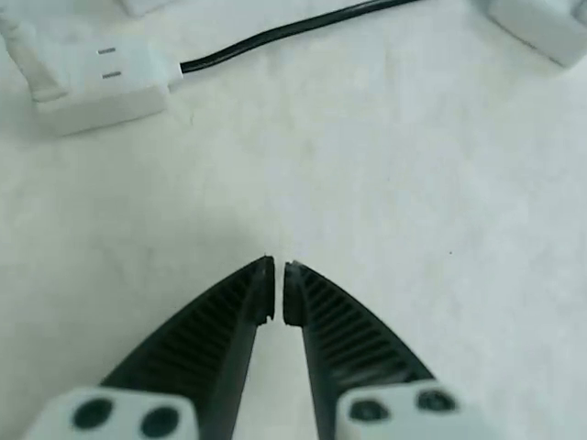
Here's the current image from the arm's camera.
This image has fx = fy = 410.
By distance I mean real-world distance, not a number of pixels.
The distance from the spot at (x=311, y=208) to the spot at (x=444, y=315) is 2.6 in.
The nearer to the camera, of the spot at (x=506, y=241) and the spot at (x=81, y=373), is the spot at (x=81, y=373).
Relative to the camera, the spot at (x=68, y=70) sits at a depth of 6.5 in.
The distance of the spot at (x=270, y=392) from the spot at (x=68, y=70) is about 5.8 in.
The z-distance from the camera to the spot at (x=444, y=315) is 6.2 in.
